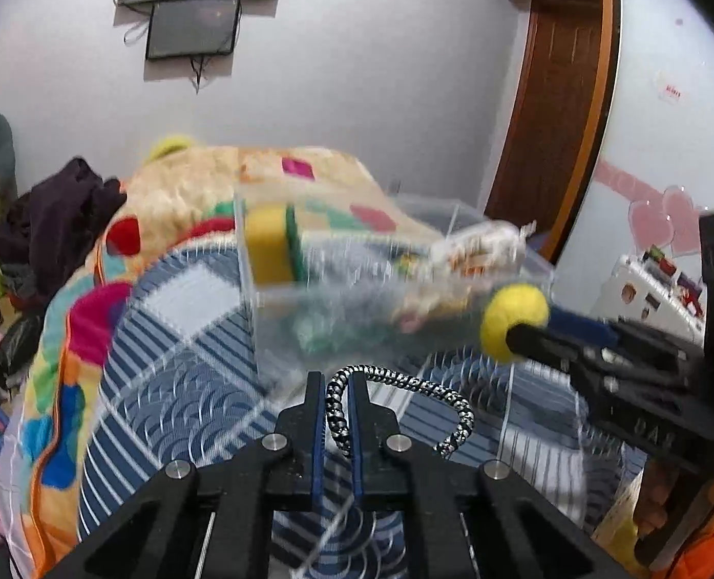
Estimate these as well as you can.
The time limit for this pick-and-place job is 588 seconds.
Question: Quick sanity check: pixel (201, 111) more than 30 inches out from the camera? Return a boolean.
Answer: true

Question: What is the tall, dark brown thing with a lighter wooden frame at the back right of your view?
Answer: A wooden door.

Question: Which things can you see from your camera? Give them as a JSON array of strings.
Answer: ["black gripper jaws", "black-and-white braided loop", "clear plastic box", "yellow and green sponge", "yellow ball-like object", "second black gripper", "blue and white patterned cloth", "colourful blanket", "dark clothing", "wooden door", "pink heart decorations", "dark device on the wall"]

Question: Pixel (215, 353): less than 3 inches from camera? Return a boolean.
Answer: false

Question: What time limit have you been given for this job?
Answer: 588 seconds.

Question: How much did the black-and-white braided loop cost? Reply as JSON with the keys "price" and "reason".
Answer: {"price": null, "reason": "The photo doesn't show what it cost, so I can't tell."}

